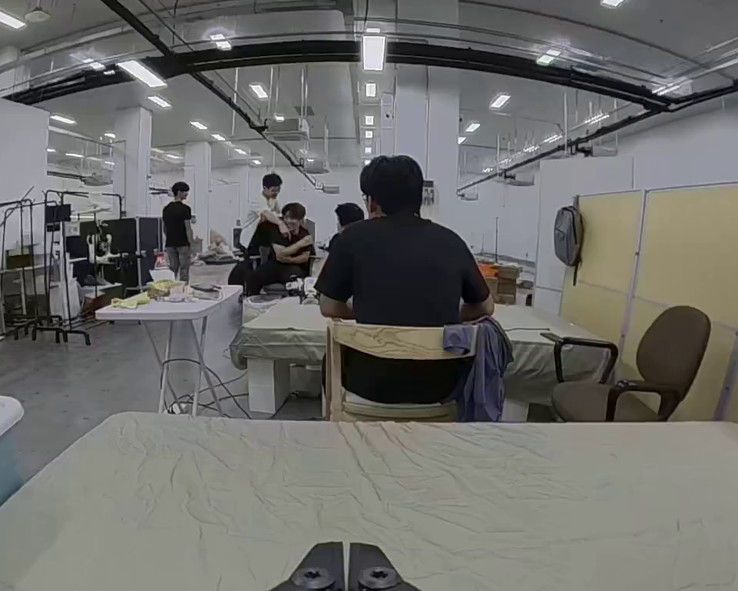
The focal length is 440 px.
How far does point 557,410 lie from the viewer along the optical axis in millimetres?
1576

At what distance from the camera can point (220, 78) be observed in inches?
274.86

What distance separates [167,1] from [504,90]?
5.976 metres

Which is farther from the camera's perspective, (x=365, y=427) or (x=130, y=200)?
(x=130, y=200)

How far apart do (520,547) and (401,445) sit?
413mm

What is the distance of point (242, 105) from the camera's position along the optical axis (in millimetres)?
7810

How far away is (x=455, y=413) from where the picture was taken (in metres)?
1.383

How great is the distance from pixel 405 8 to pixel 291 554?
7.591m

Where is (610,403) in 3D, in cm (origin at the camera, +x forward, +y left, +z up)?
(130.6, -82.1, -34.3)

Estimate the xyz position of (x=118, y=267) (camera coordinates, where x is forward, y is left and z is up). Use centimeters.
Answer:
(575.7, 365.8, 49.8)

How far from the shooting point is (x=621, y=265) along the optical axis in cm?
257.7

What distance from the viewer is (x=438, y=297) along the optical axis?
1.328 metres

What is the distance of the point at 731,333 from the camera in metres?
1.522

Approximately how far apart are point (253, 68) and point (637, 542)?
26.899 ft

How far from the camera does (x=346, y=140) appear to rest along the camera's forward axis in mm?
7633

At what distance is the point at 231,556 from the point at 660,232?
2.607 m

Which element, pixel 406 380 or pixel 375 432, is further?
pixel 406 380

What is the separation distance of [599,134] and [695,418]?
789.5cm

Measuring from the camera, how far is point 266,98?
7658 mm

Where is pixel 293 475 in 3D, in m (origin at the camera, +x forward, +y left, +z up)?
(0.822, 0.152, -0.361)

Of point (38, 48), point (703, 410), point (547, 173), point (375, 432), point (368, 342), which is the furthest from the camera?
point (38, 48)

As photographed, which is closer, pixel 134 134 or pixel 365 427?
pixel 365 427

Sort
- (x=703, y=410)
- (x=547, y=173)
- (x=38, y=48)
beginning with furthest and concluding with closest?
1. (x=38, y=48)
2. (x=547, y=173)
3. (x=703, y=410)
